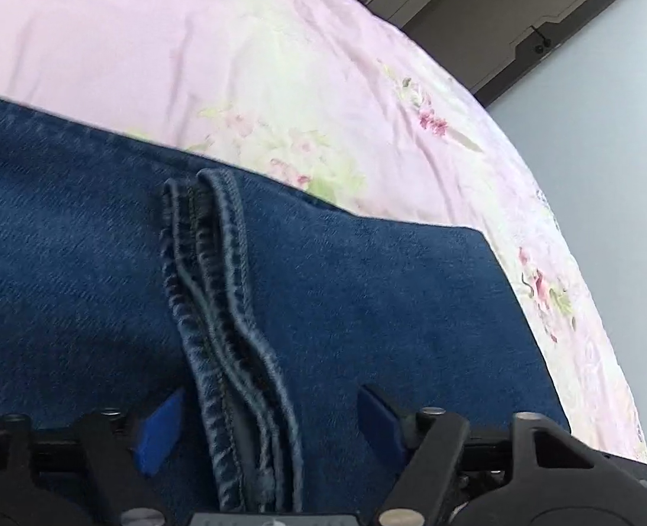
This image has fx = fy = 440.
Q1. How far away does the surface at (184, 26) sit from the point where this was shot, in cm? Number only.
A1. 32.3

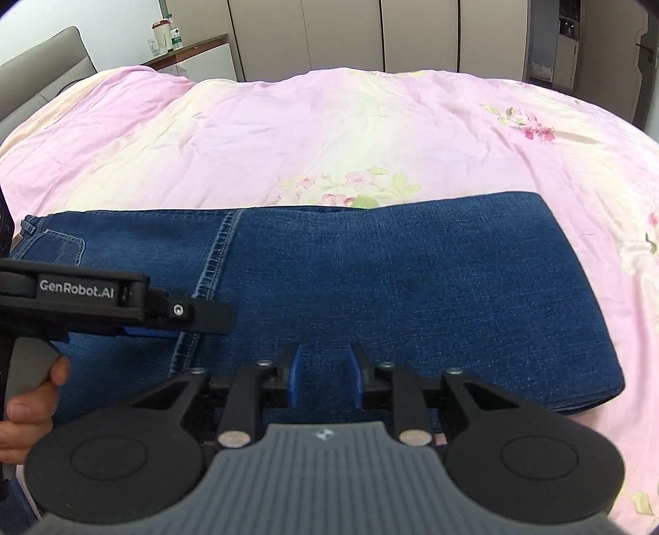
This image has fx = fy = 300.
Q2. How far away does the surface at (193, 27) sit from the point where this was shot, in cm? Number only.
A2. 133.5

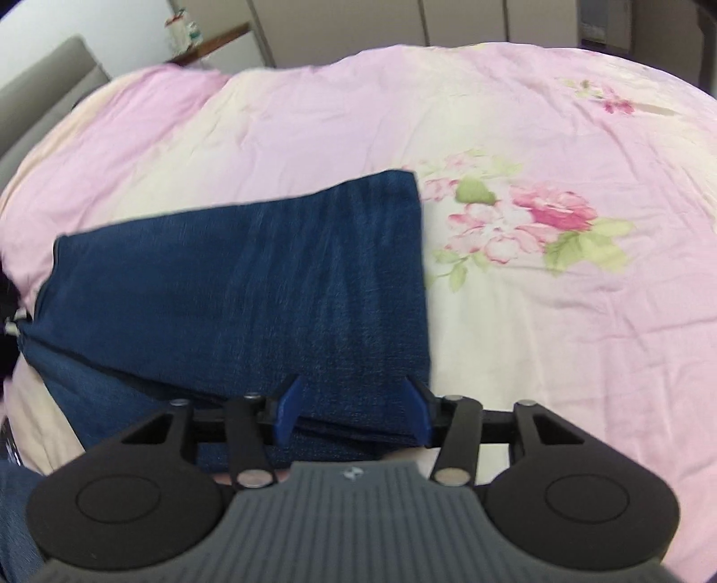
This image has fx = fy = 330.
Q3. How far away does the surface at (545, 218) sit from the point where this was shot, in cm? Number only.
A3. 23.5

